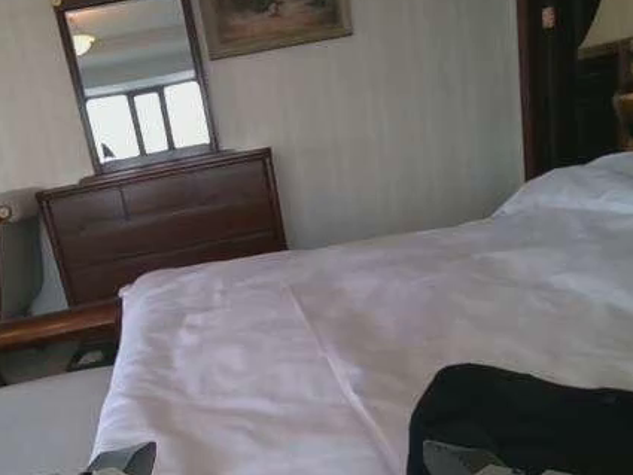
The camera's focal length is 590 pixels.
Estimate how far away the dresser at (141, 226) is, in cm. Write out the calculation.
Actual size: about 113.1 cm
Edges: (54, 251), (276, 189)
Size in the image = sqrt((276 - 54)^2 + (251 - 189)^2) = 230 px
Depth = focal length * actual size / size in the image = 590 * 113.1 / 230 = 290.1 cm
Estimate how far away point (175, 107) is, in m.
3.174
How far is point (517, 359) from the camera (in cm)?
65.4
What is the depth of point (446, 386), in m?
0.475
